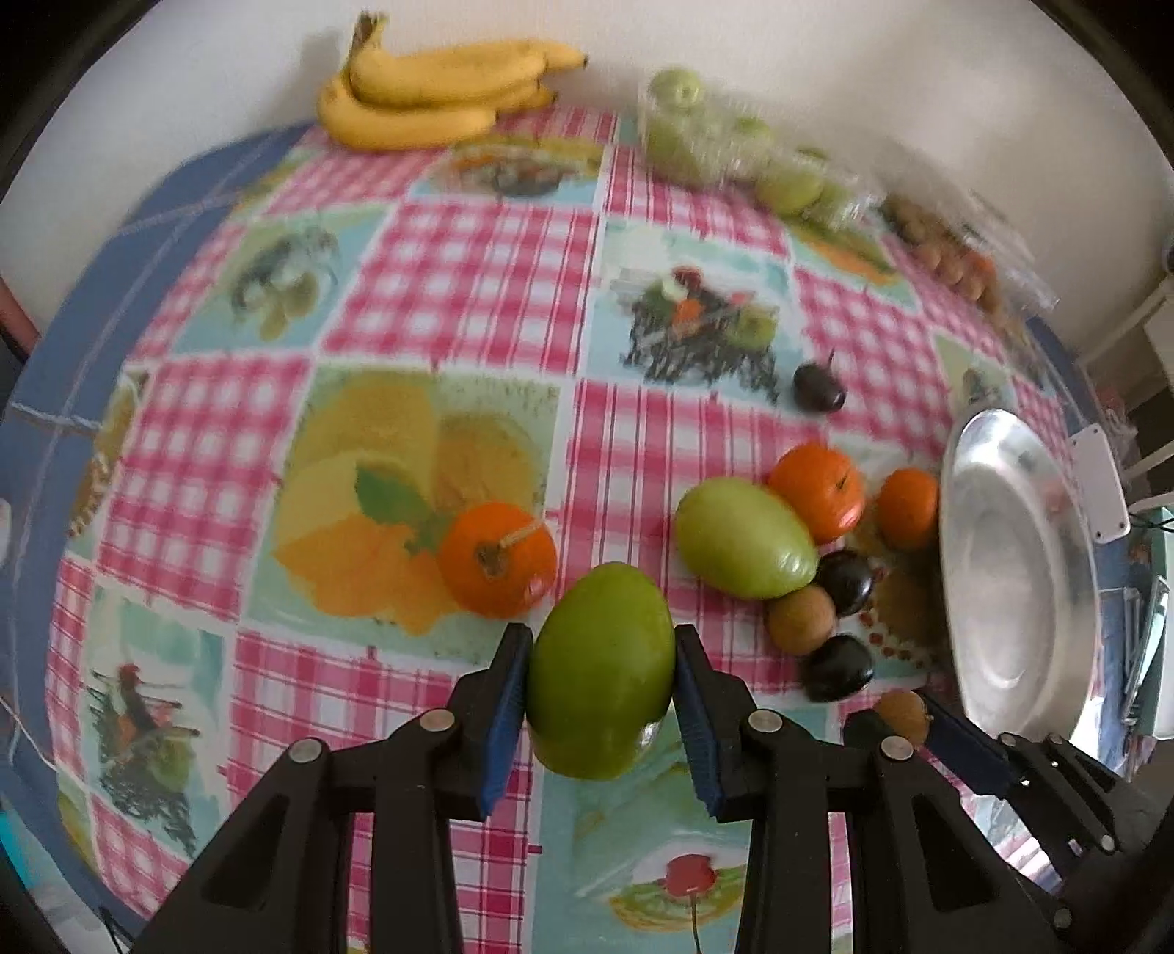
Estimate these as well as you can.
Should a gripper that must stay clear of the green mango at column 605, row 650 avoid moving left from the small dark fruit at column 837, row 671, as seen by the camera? yes
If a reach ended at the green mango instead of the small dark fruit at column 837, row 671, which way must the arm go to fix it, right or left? right
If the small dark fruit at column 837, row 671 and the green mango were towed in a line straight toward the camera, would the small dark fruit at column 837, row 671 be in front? no
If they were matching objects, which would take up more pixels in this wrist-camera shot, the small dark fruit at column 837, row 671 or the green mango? the green mango
